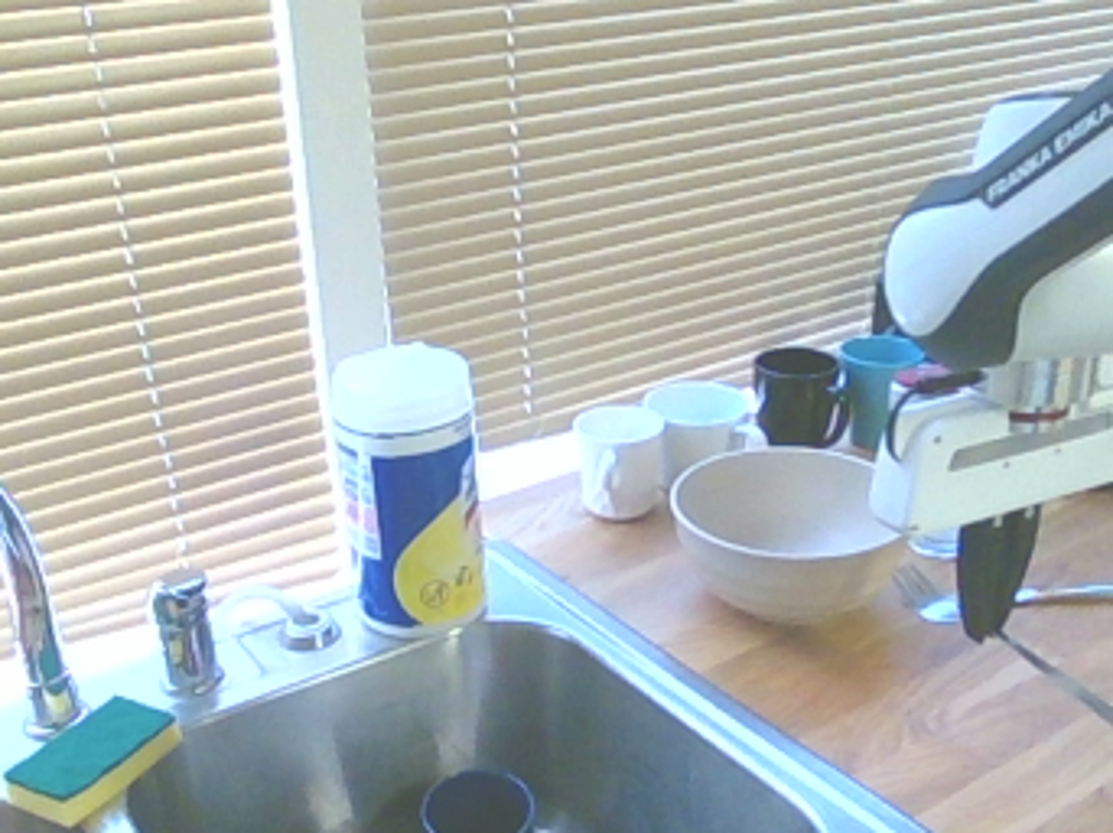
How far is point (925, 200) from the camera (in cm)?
65.4
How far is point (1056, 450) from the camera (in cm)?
80.5
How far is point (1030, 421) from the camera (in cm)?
77.3
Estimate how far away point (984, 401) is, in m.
0.768
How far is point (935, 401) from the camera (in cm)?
76.7
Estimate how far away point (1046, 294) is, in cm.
62.1
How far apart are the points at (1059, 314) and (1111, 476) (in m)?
0.255
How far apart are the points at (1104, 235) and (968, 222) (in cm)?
7.3
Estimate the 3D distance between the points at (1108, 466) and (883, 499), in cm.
17.2
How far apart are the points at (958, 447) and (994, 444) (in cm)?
2.9
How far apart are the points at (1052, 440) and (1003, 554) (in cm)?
7.9
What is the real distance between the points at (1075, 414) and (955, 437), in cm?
9.8
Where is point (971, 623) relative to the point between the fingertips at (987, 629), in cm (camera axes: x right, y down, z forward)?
-1.1, -0.4, -0.1
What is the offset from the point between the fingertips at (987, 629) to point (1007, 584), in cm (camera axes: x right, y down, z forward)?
0.4, -3.3, -2.3
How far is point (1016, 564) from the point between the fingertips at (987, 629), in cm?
5.3
